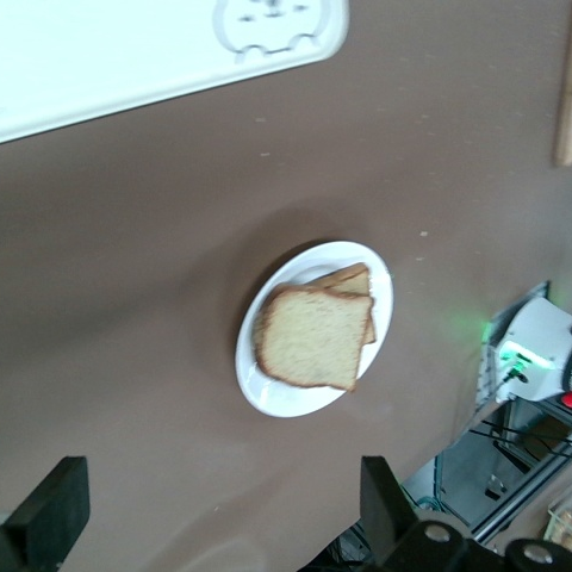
Q1. How far is the plate at [277, 398] beyond where the jaws currently end, along the gripper axis?
A1. 377 mm

Q2. Give the horizontal offset in the image from the fingertips to the slice at [311, 328].
A2. right 69 mm

Q3. Left or right: which way must the jaws travel to line up with the plate at [277, 398]?
A3. right

